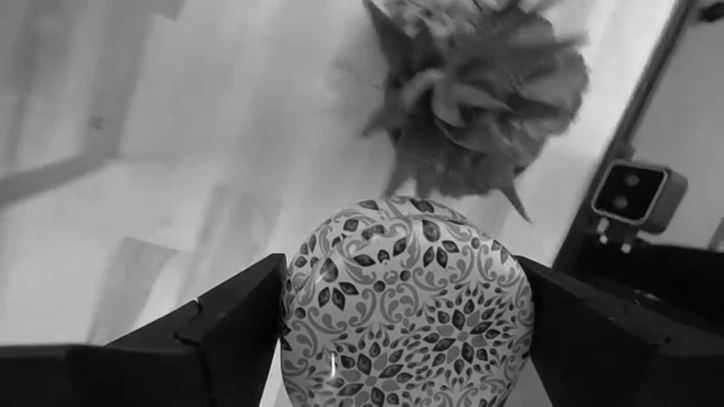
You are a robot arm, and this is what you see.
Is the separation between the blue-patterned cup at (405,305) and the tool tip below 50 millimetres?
Yes
